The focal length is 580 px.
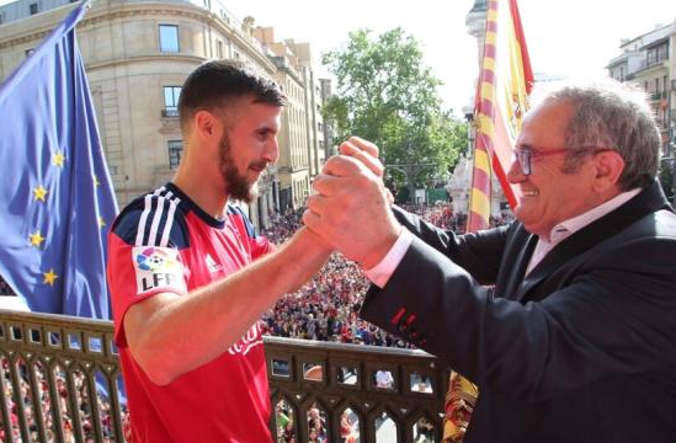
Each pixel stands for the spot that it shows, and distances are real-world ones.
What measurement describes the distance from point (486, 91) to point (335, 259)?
20499 mm

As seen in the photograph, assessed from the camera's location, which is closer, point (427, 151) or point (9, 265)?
point (9, 265)

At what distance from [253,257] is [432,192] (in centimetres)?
6278

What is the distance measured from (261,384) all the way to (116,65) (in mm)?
31981

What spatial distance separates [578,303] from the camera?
133cm

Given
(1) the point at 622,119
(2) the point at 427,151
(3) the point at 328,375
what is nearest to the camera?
(1) the point at 622,119

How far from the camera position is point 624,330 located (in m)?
1.32

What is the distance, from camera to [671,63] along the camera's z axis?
5357cm

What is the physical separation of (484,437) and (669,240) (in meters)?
0.75

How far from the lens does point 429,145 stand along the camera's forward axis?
44.8 m

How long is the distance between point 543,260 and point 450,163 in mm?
48735

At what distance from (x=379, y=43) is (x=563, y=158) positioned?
42676 millimetres

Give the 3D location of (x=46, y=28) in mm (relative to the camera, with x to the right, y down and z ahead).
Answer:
(-15048, -9937, 30724)

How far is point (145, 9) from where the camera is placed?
30.4 metres

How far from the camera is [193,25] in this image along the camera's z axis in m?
31.6

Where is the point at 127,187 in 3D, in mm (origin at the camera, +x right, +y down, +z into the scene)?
(-11373, -1820, 31808)

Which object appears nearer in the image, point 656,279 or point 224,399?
point 656,279

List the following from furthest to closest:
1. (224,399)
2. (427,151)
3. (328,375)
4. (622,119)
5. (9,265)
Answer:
(427,151) → (9,265) → (328,375) → (224,399) → (622,119)

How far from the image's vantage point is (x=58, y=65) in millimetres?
4580

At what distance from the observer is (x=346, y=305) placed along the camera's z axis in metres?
16.7

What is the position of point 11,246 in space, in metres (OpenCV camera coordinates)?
(-2.18, 0.17, 3.94)

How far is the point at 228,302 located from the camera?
4.74 feet
